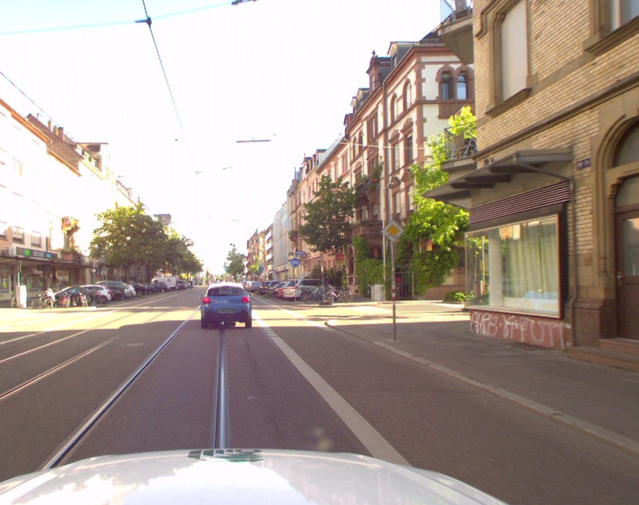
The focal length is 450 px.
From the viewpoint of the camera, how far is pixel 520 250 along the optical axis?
483 inches

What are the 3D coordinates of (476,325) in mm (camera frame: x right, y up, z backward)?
(3875, -1920, -12789)

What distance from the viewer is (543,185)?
1053 centimetres

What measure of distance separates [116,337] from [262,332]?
4.25 meters

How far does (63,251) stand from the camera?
43.0 meters

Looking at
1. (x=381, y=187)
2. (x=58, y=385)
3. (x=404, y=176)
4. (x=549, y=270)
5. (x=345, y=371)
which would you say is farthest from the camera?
(x=381, y=187)

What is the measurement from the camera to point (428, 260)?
99.2 feet

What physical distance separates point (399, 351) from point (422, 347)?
618 mm

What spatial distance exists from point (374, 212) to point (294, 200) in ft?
137

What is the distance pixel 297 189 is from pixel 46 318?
5935cm

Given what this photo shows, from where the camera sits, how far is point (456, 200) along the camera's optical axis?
45.5 ft

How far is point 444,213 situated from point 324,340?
21.0m

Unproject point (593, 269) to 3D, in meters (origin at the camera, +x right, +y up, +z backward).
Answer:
(4.72, -0.35, -9.37)

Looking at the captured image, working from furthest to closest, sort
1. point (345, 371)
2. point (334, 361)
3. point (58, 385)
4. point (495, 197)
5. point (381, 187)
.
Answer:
1. point (381, 187)
2. point (495, 197)
3. point (334, 361)
4. point (345, 371)
5. point (58, 385)

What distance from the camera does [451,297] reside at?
28.0m

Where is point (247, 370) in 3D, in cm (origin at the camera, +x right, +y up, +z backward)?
(-127, -199, -752)

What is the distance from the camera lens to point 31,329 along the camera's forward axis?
14070 mm

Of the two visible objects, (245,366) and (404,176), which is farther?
(404,176)

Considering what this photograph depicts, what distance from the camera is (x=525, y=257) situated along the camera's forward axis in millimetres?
12132

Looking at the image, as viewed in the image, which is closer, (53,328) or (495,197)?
(495,197)

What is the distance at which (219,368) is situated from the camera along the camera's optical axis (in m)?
7.80

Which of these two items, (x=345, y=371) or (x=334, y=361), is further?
(x=334, y=361)

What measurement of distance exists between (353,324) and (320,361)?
6988 millimetres
